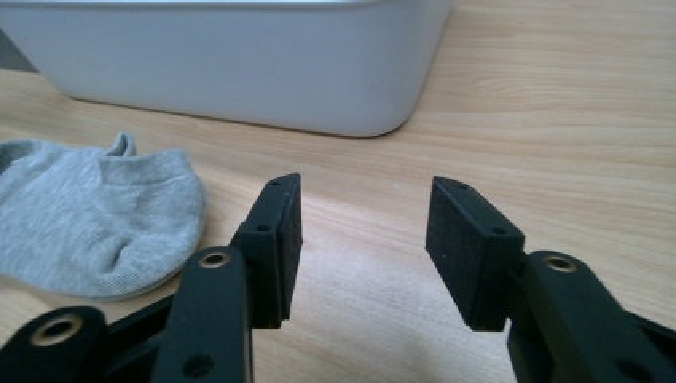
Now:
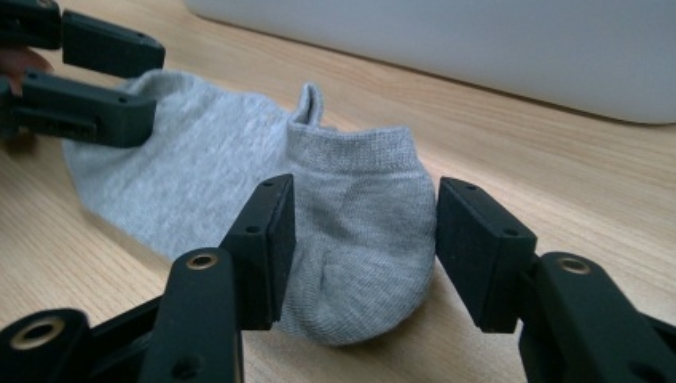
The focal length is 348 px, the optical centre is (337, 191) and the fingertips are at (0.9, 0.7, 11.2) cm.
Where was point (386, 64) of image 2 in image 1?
[207, 118]
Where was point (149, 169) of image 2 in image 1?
out of view
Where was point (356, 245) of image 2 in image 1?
[151, 233]
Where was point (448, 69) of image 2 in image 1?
[242, 114]
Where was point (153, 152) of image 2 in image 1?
[1, 200]
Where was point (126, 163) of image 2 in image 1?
out of view
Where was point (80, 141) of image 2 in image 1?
out of view
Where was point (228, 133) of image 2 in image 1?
[68, 177]
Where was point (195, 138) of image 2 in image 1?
[40, 184]
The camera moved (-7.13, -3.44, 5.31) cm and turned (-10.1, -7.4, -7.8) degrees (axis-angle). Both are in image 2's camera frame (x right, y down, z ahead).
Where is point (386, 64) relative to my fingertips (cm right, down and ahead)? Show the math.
Same point in image 1: (207, 118)
Lens distortion: small
Corrected for the turn = (207, 118) rotated by (10.1, 7.4, 7.8) degrees = (266, 40)
Parallax in x = 266 - 386 = -120 px
Pixels from centre = 266 - 337 = -71 px
Depth = (focal length × move right - pixels from centre × move ahead) / parallax = (348 × (-7.13) - (-71) × 5.31) / (-120) = (-2481.24 - (-377.01)) / (-120) = -2104.23 / (-120) = 17.5 cm
Right of the camera = (x - centre x) × depth / focal length = (386 - 337) × 17.5 / 348 = 2.5 cm
Down from the camera = (y - centre y) × depth / focal length = (64 - 191) × 17.5 / 348 = -6.4 cm
From the fingertips = (right, down, depth) - fingertips = (2.5, -6.4, 17.5) - (0.9, 0.7, 11.2) = (1.6, -7.1, 6.3) cm
Between the fingers? no
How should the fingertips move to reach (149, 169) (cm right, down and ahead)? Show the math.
Same point in image 1: out of view, so can't triangulate
Depth ≈ 14.5 cm
Right of the camera = (x - centre x) × depth / focal length = (149 - 337) × 14.5 / 348 = -7.8 cm
Down from the camera = (y - centre y) × depth / focal length = (169 - 191) × 14.5 / 348 = -0.9 cm
From the fingertips = (right, down, depth) - fingertips = (-7.8, -0.9, 14.5) - (0.9, 0.7, 11.2) = (-8.7, -1.6, 3.3) cm
Between the fingers? no
